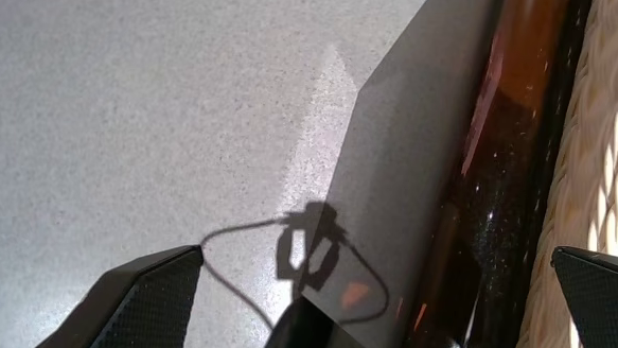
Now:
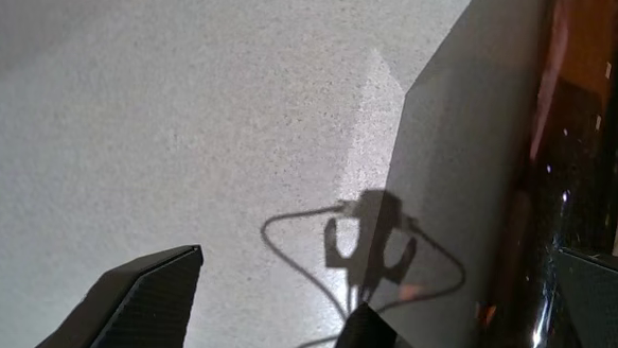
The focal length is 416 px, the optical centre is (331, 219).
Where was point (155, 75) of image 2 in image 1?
[98, 43]
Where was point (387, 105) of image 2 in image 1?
[339, 100]
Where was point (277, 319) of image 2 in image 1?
[210, 309]
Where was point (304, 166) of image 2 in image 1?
[251, 153]
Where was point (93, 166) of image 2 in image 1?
[18, 132]
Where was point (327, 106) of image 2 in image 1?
[279, 95]
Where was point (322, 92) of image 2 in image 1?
[275, 81]
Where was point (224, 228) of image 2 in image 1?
[160, 210]
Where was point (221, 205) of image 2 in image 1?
[159, 186]
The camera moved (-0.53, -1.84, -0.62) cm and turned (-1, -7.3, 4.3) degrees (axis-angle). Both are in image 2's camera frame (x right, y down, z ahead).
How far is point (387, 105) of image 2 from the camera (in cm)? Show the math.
In image 1: (339, 100)
Lens distortion: small
With the camera's turn undone = (339, 100) rotated by (1, 7.3, -4.3) degrees = (383, 89)
Parallax in y = 89 - 105 = -16 px
Pixels from centre = 89 - 219 = -130 px
Depth = (focal length × move down - pixels from centre × move ahead) / parallax = (416 × (-1.84) - (-130) × (-0.62)) / (-16) = (-765.44 - 80.6) / (-16) = -846.04 / (-16) = 52.9 cm
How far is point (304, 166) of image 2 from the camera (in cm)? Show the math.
In image 1: (251, 153)
Lens distortion: small
With the camera's turn undone = (251, 153) rotated by (1, 7.3, -4.3) degrees = (300, 151)
Parallax in y = 151 - 166 = -15 px
Pixels from centre = 151 - 219 = -68 px
Depth = (focal length × move down - pixels from centre × move ahead) / parallax = (416 × (-1.84) - (-68) × (-0.62)) / (-15) = (-765.44 - 42.16) / (-15) = -807.6 / (-15) = 53.8 cm
